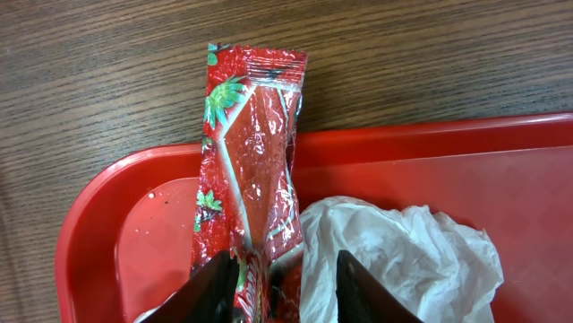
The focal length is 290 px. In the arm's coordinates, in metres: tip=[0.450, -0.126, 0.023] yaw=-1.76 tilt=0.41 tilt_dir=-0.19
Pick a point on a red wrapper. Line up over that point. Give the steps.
Red wrapper: pixel (247, 223)
Where the gripper would land: (283, 265)
Gap right in the picture ≈ -0.010 m
Gap up in the picture ≈ 0.016 m
Picture right, in the arm's axes = (cos(yaw), sin(yaw)) = (cos(-1.76), sin(-1.76)) = (-0.188, -0.982)
Picture up, in the arm's axes = (-sin(yaw), cos(yaw)) = (0.982, -0.188)
Move = gap right × picture right + gap up × picture up = -0.010 × (-0.188, -0.982) + 0.016 × (0.982, -0.188) = (0.018, 0.007) m
Target = tip + move = (0.450, -0.126) + (0.018, 0.007) = (0.468, -0.119) m
Length of the move = √(0.018² + 0.007²) = 0.019 m
Lined up before the move (within 0.02 m)? 0.019 < 0.02, so yes
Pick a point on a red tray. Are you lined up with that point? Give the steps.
Red tray: pixel (482, 169)
Where the gripper would land: (283, 265)
Gap right in the picture ≈ 0.084 m
Gap up in the picture ≈ 0.029 m
Picture right, in the arm's axes = (cos(yaw), sin(yaw)) = (cos(-1.76), sin(-1.76)) = (-0.188, -0.982)
Picture up, in the arm's axes = (-sin(yaw), cos(yaw)) = (0.982, -0.188)
Move = gap right × picture right + gap up × picture up = 0.084 × (-0.188, -0.982) + 0.029 × (0.982, -0.188) = (0.013, -0.088) m
Target = tip + move = (0.450, -0.126) + (0.013, -0.088) = (0.463, -0.214) m
Length of the move = √(0.013² + (-0.088)²) = 0.089 m
Lined up (within 0.02 m)? 0.089 ≥ 0.02, so no
